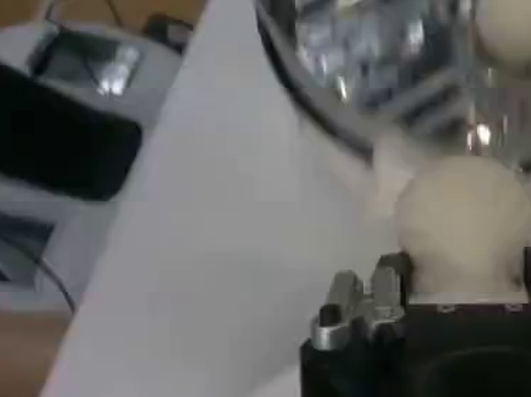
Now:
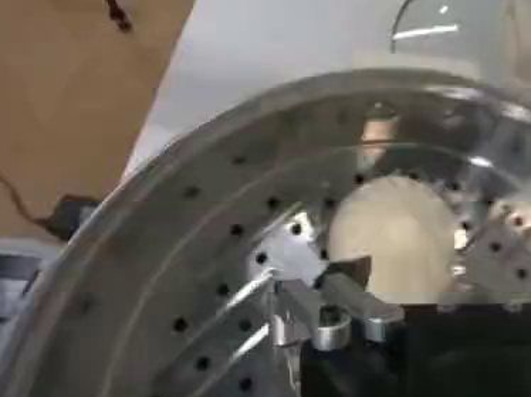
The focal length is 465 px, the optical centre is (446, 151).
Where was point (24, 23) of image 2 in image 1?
out of view
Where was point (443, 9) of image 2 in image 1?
out of view
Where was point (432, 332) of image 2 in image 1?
on the gripper
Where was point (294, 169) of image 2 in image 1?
out of view
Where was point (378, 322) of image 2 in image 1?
on the gripper
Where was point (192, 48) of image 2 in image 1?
out of view
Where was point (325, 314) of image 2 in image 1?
on the gripper
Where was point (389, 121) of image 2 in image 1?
out of view
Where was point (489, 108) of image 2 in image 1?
out of view
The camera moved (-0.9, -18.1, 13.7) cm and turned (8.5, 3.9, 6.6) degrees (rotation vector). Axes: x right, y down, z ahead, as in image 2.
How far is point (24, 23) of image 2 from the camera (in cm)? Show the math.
Match in image 1: out of view, so can't triangulate
Depth ≈ 123.5 cm
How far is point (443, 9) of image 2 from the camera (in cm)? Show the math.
Match in image 1: out of view, so can't triangulate
Depth ≈ 58.3 cm
